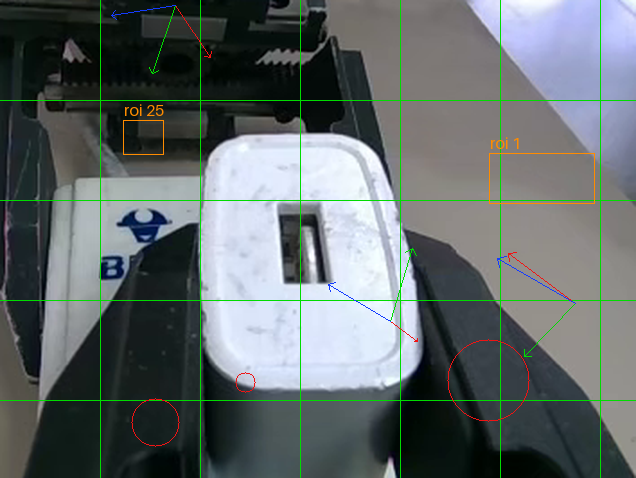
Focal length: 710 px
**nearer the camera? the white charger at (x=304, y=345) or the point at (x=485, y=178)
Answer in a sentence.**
The white charger at (x=304, y=345) sits closer.

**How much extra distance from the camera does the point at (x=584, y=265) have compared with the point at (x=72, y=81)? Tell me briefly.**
Roughly 5.2 cm.

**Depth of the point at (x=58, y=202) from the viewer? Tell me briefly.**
About 13.7 cm from the camera.

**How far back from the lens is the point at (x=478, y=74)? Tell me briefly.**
25.6 cm.

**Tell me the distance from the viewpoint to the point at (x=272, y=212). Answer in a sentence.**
The camera is 8.5 cm from the point at (x=272, y=212).

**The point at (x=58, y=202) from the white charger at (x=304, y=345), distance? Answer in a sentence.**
My estimate is 8.3 cm.

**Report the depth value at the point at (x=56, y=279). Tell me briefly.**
Somewhere near 12.6 cm.

